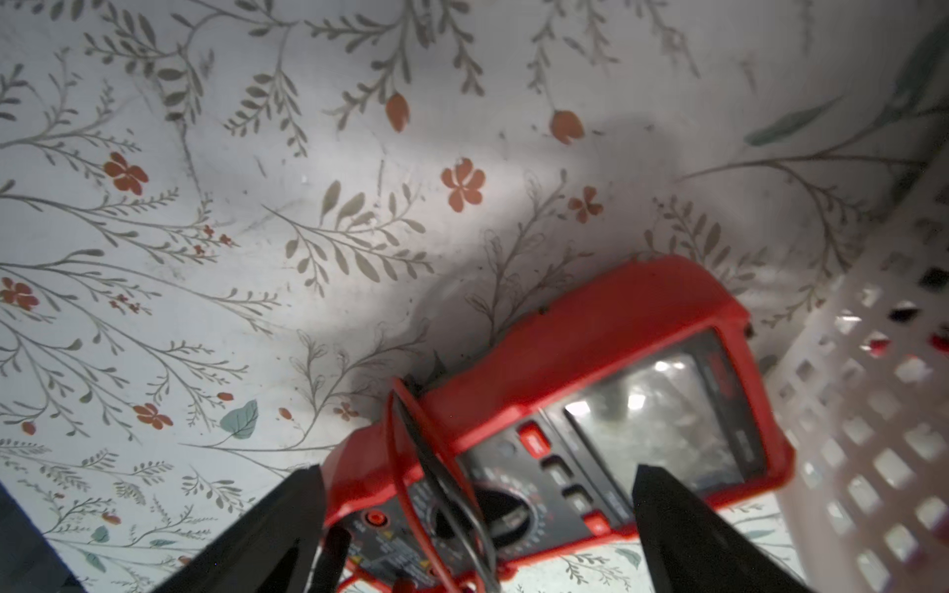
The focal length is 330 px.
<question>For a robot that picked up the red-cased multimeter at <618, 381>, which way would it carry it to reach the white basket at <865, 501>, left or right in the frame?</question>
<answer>right</answer>
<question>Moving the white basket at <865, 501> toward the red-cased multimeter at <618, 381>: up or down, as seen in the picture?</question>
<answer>up</answer>
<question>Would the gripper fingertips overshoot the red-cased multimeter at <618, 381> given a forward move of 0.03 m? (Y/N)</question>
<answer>Y</answer>
